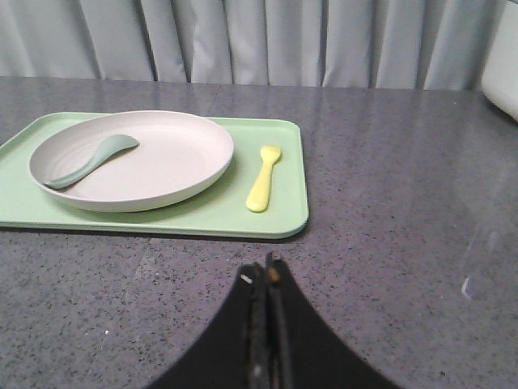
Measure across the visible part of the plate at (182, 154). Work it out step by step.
Physical span ≈ 21.6 cm
Edges: (31, 174), (233, 148)
Apparent span = √((233 - 31)² + (174 - 148)²) = 204 px
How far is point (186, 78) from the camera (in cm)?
78.7
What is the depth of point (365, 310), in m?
0.306
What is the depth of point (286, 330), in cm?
7.8
